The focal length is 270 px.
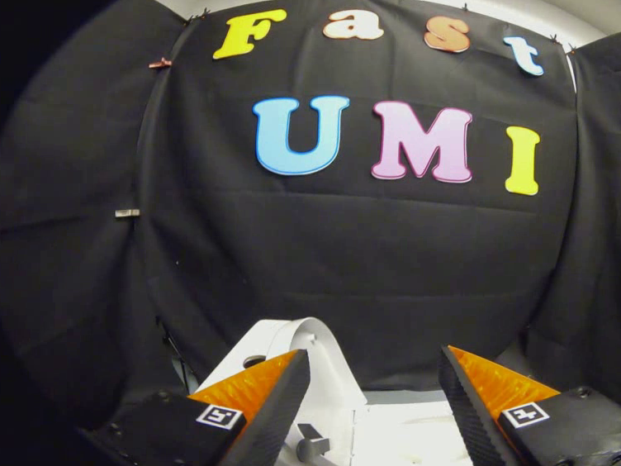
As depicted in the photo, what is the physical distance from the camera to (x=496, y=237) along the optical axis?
0.81 metres

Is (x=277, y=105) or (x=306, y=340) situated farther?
(x=277, y=105)

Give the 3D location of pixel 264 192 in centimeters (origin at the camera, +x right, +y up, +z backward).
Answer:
(-16.3, 15.7, -92.4)

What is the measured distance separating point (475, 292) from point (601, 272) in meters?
0.55

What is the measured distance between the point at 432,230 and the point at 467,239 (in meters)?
0.14

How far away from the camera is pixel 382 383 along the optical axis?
3.328 feet

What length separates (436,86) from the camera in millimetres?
791

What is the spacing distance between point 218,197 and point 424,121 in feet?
2.60

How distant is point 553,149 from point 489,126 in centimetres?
33.4

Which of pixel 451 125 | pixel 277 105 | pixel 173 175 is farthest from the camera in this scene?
pixel 173 175

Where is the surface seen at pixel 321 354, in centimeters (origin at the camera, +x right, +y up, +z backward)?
(1.0, -29.1, -51.7)

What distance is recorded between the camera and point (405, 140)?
82.7 centimetres

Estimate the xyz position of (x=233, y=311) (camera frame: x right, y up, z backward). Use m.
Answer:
(-0.331, -0.355, -1.043)

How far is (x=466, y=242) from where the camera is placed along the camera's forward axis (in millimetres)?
827

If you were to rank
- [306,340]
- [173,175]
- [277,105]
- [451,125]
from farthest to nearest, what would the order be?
[173,175], [277,105], [451,125], [306,340]

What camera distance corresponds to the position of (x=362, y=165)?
0.86 meters

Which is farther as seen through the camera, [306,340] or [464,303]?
[464,303]

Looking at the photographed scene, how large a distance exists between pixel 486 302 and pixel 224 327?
110.5 centimetres

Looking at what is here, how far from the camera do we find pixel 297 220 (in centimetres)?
91.2

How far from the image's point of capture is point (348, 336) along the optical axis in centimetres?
95.8

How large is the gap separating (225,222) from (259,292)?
0.31 meters

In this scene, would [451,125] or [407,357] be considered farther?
[407,357]

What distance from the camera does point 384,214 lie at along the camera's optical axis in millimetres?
859
